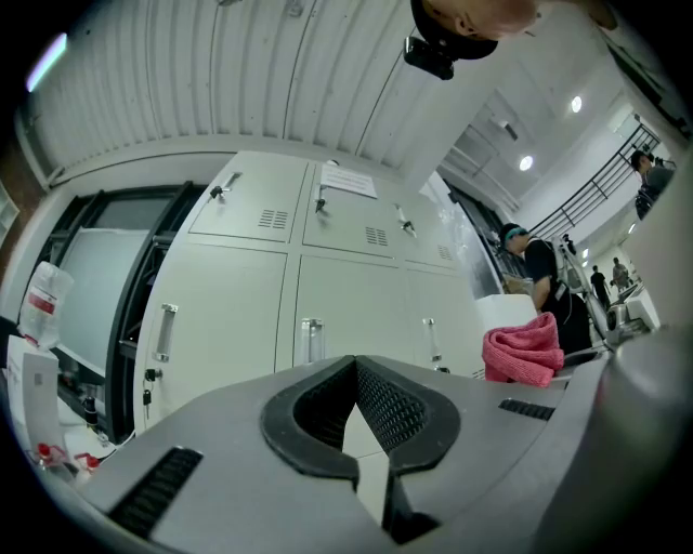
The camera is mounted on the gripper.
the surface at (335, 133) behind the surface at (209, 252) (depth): 945 millimeters
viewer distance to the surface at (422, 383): 69 millimeters
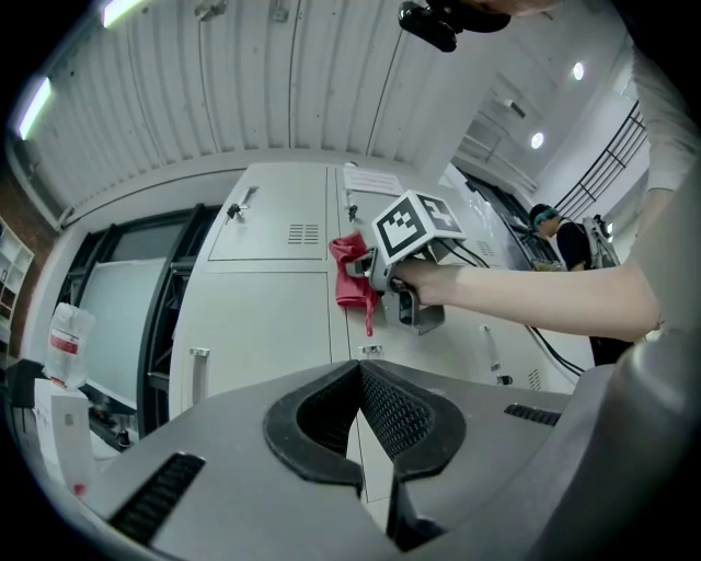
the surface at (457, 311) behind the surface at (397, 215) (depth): 158 millimeters
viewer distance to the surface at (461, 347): 295 millimeters
